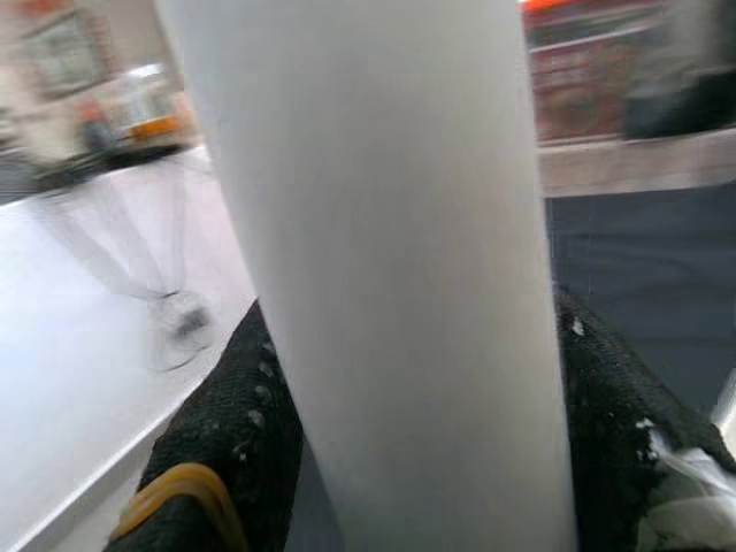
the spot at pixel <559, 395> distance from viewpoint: 2.4 inches
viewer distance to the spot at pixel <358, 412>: 2.3 inches
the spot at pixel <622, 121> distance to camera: 36.3 inches
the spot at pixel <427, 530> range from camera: 2.4 inches
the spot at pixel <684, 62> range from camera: 33.6 inches
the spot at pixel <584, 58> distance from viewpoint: 35.6 inches
